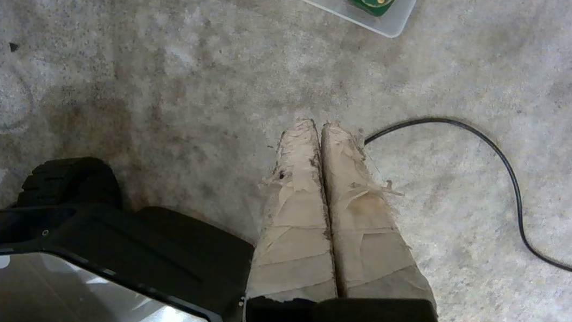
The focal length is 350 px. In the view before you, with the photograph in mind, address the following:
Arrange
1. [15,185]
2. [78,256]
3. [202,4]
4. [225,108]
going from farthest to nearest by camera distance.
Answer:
[15,185] → [225,108] → [202,4] → [78,256]

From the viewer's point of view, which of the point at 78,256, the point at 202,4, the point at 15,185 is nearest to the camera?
the point at 78,256

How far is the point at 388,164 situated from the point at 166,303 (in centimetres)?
33.8

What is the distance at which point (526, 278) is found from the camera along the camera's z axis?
1.881ft

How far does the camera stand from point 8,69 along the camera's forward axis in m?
0.469

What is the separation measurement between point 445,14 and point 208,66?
30.4 centimetres

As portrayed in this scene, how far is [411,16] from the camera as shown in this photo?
0.420m

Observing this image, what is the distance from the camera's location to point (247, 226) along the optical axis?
0.547m

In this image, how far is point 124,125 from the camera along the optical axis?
1.617ft

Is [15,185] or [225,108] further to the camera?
[15,185]

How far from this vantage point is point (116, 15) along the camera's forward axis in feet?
1.428

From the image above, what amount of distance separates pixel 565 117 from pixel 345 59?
312 millimetres

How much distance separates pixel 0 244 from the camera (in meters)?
0.284

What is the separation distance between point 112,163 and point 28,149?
128 millimetres

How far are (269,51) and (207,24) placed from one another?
85mm

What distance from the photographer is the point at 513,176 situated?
494 mm

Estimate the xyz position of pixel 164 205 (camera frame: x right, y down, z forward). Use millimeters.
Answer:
(-189, 68, 540)

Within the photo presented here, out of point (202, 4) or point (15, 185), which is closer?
point (202, 4)

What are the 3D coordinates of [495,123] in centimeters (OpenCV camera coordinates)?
(28.6, -5.2, 46.9)

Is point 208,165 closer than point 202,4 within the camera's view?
No

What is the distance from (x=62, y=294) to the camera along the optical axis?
296mm

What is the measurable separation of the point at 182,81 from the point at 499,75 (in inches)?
16.44

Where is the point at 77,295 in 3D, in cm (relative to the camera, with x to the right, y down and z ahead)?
(-17.8, 11.5, 29.7)
